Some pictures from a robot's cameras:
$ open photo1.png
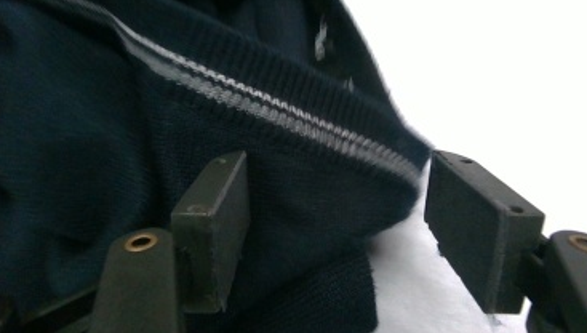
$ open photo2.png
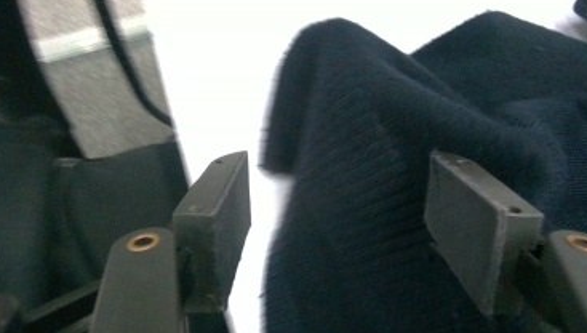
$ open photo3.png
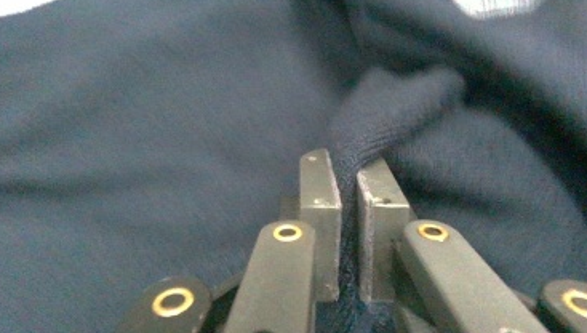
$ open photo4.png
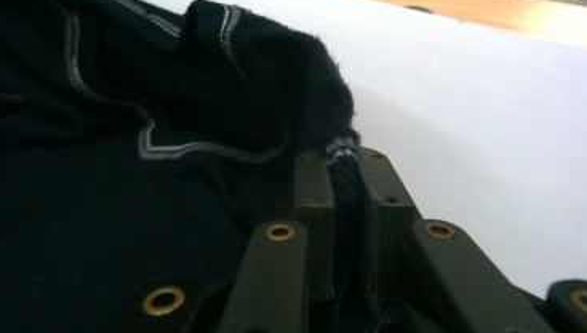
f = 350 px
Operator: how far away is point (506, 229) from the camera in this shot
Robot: Seen from the camera, point (506, 229) lies at a depth of 7.3 inches.
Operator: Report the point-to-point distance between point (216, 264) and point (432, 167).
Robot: Straight-line distance, point (216, 264) to point (432, 167): 5.5 inches.
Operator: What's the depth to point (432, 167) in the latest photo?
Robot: Measured from the camera, point (432, 167) in the latest photo is 8.5 inches away.
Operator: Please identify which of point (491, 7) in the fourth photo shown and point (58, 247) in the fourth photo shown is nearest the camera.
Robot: Checking point (491, 7) in the fourth photo shown against point (58, 247) in the fourth photo shown, the one with less depth is point (58, 247) in the fourth photo shown.
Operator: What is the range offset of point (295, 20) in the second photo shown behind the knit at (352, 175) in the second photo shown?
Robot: Point (295, 20) in the second photo shown is more remote from the camera than the knit at (352, 175) in the second photo shown by 3.8 inches.
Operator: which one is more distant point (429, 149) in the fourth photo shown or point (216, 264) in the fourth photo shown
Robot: Of the pair point (429, 149) in the fourth photo shown and point (216, 264) in the fourth photo shown, the one farther out is point (429, 149) in the fourth photo shown.
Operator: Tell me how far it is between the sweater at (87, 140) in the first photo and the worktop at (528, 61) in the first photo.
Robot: The direct distance between the sweater at (87, 140) in the first photo and the worktop at (528, 61) in the first photo works out to 7.6 inches.
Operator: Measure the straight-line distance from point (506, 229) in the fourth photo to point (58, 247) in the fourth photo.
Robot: The distance of point (506, 229) in the fourth photo from point (58, 247) in the fourth photo is about 9.3 inches.
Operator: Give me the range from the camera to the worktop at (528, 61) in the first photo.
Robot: Relative to the camera, the worktop at (528, 61) in the first photo sits at a depth of 6.4 inches.
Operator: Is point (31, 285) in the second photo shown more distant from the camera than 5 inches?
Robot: yes
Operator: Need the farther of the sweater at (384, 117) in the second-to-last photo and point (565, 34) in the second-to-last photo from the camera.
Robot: As for the sweater at (384, 117) in the second-to-last photo and point (565, 34) in the second-to-last photo, the farther away is point (565, 34) in the second-to-last photo.
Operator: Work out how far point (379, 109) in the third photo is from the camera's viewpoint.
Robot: In camera coordinates, point (379, 109) in the third photo has a depth of 4.8 inches.
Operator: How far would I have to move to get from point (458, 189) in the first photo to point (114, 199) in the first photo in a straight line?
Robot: From point (458, 189) in the first photo to point (114, 199) in the first photo it is 4.2 inches.
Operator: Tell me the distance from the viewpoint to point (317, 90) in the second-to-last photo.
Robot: Point (317, 90) in the second-to-last photo has a depth from the camera of 7.2 inches.
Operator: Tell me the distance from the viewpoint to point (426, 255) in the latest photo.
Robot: The camera sees point (426, 255) in the latest photo at a depth of 2.5 inches.
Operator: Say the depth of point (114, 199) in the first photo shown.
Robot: The camera depth at point (114, 199) in the first photo shown is 4.7 inches.
